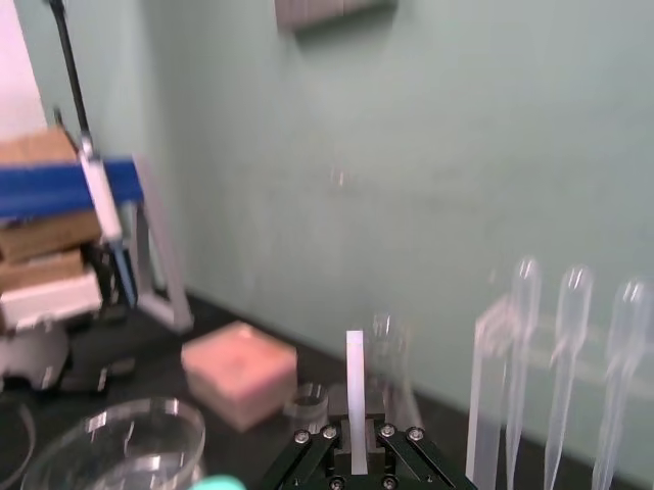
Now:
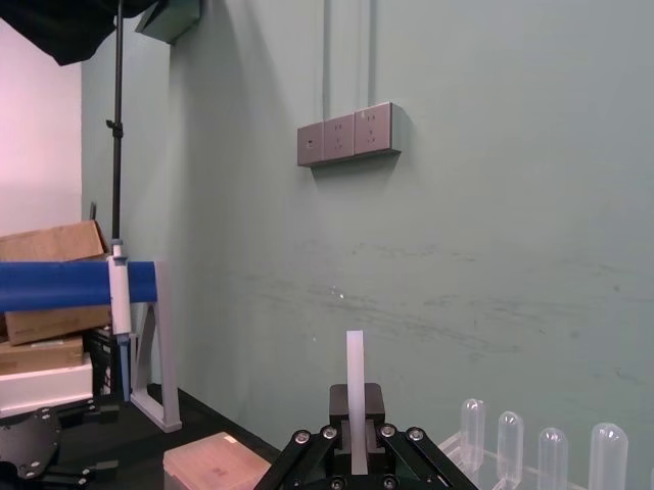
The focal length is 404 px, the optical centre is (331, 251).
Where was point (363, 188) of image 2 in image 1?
[356, 51]
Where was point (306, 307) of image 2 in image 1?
[304, 195]
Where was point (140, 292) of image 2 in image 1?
[124, 192]
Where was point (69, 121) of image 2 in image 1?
out of view
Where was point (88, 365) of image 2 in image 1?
[91, 276]
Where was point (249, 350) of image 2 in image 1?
[250, 245]
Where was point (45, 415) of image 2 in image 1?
[47, 329]
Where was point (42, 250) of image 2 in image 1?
[12, 164]
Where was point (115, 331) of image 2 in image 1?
[105, 233]
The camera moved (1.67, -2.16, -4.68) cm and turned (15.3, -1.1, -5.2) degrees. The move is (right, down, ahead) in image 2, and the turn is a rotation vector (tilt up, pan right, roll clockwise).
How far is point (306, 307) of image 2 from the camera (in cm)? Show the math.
Same point in image 1: (304, 195)
Lens distortion: small
With the camera's turn undone = (304, 195) rotated by (-15.3, 1.1, 5.2) degrees = (312, 302)
Parallax in x = 312 - 306 = 6 px, too small to triangulate
Depth by eye ≈ 95.7 cm
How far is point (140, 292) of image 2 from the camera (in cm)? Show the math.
Same point in image 1: (124, 192)
Lens distortion: small
With the camera's turn undone = (124, 192) rotated by (-15.3, 1.1, 5.2) degrees = (137, 283)
Parallax in y = 283 - 292 = -9 px, too small to triangulate
Depth by eye ≈ 66.0 cm
